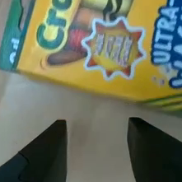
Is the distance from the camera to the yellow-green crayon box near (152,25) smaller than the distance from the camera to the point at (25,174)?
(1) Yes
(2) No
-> (2) No
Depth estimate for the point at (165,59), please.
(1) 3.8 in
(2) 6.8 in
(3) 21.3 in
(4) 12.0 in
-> (1) 3.8 in
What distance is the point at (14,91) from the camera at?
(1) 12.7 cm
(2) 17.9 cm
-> (1) 12.7 cm
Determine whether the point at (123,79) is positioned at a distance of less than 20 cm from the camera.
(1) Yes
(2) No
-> (1) Yes
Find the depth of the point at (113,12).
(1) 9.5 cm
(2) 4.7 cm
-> (1) 9.5 cm
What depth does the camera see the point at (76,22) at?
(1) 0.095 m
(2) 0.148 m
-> (1) 0.095 m
